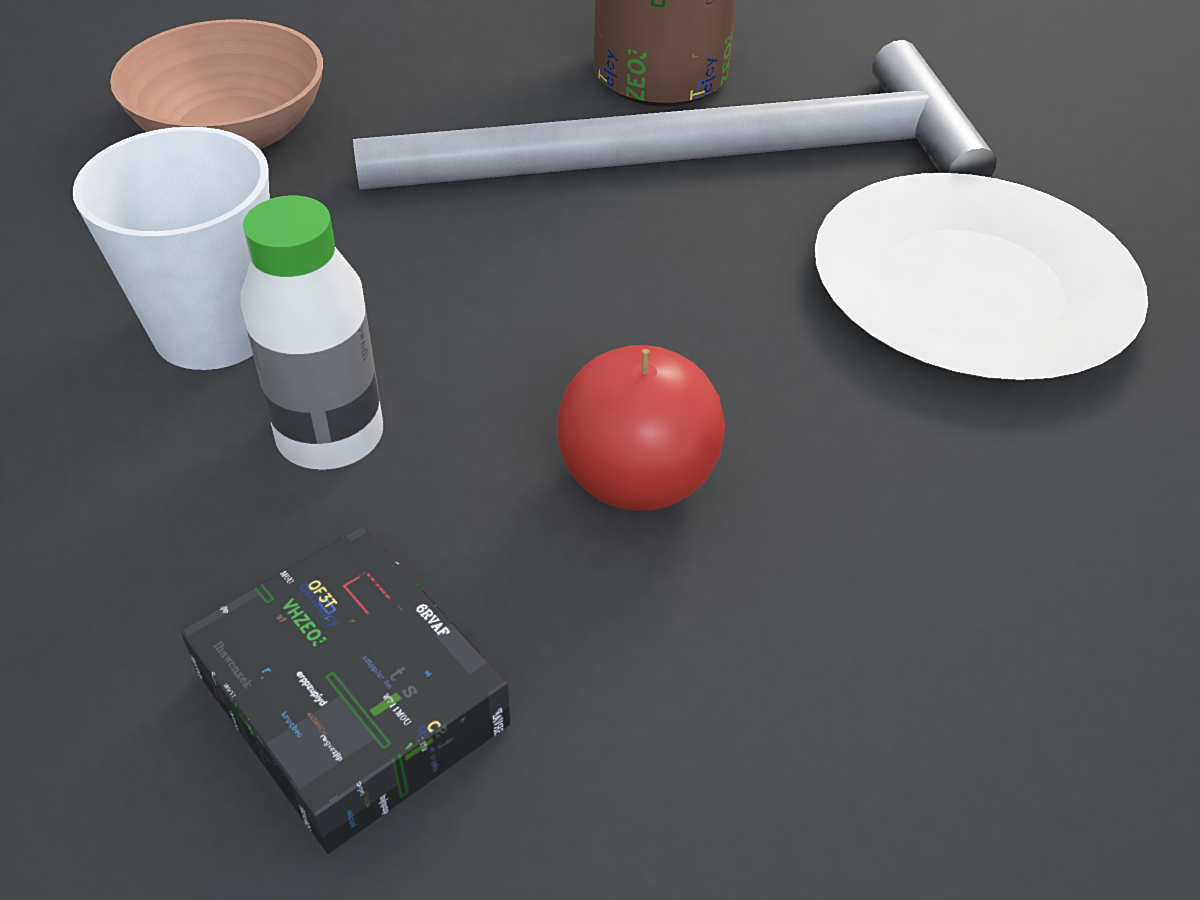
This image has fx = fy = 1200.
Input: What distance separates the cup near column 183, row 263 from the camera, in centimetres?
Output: Roughly 46.6 cm.
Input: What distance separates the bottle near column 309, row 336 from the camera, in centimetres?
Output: Roughly 42.9 cm.
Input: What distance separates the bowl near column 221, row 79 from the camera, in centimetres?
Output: Roughly 66.0 cm.
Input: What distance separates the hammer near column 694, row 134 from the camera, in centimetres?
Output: Roughly 61.7 cm.
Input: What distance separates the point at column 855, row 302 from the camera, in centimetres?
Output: Roughly 53.9 cm.
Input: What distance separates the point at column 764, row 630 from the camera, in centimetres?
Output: Roughly 43.3 cm.
